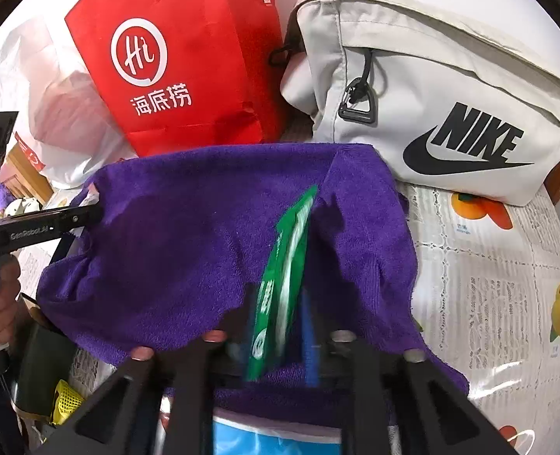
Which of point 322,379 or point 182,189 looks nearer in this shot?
point 322,379

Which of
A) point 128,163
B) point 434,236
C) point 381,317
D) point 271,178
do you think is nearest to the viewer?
point 381,317

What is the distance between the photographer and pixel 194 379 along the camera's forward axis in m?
0.056

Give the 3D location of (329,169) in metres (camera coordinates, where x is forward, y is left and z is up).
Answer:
(0.190, -0.040, 0.047)

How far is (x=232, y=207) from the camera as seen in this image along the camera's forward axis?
0.219 metres

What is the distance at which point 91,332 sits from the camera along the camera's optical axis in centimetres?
13.9

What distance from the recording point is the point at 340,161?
7.14 inches

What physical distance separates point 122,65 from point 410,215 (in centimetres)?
34.0

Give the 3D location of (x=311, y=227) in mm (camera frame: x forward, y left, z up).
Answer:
(179, -24, 0)

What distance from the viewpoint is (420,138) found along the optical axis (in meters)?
0.161

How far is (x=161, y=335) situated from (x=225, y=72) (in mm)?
230

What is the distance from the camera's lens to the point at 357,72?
159 mm

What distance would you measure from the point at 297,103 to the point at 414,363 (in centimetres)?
23.0

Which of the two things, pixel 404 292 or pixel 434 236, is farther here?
pixel 434 236

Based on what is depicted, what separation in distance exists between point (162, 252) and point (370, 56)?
0.806ft

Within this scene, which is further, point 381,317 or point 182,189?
point 182,189

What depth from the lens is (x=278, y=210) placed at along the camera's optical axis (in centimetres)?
20.8

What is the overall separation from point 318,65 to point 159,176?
0.207m

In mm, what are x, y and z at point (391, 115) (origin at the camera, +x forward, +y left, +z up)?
(161, -89, 89)

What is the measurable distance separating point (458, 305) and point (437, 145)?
0.129m

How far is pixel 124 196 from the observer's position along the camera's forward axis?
0.258 meters

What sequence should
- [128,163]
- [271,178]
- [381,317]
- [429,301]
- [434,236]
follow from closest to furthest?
[381,317], [429,301], [434,236], [271,178], [128,163]

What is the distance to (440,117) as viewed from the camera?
14.2 cm
